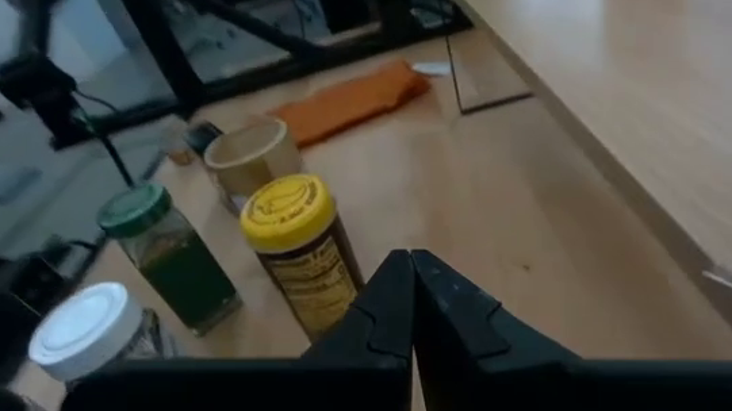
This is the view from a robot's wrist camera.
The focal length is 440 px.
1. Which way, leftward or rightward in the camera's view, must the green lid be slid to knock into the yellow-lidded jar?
rightward
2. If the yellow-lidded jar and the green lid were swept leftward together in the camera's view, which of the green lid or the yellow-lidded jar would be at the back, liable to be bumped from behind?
the yellow-lidded jar
